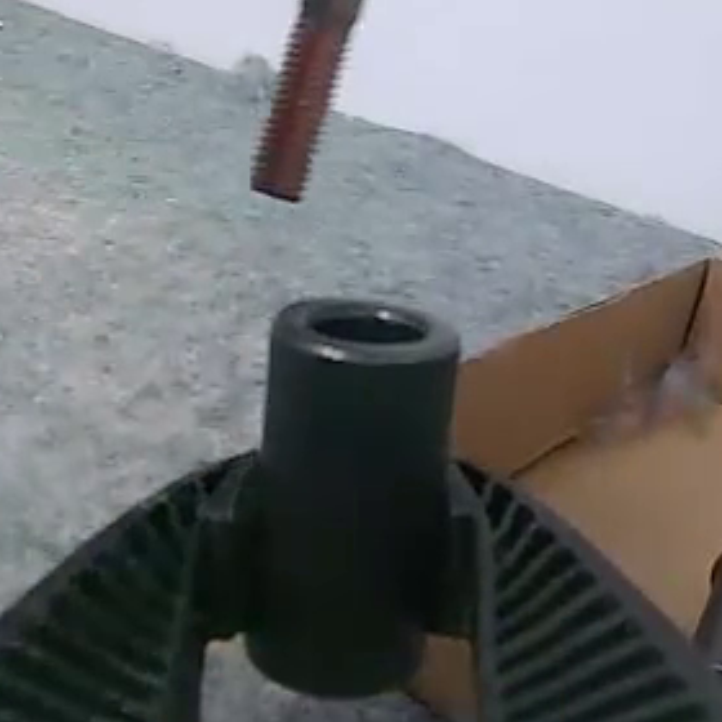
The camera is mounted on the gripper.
[INFO] the black sleeve at (349, 486) real-world length: 3.9 centimetres
[INFO] the black sleeve at (349, 486) real width: 1.9 centimetres
[INFO] camera depth of the bolt shank at (321, 47): 16.4 centimetres
[INFO] depth at the black sleeve at (349, 486): 10.9 centimetres
[INFO] the black sleeve at (349, 486) to the bolt shank at (321, 47) dist: 7.5 centimetres
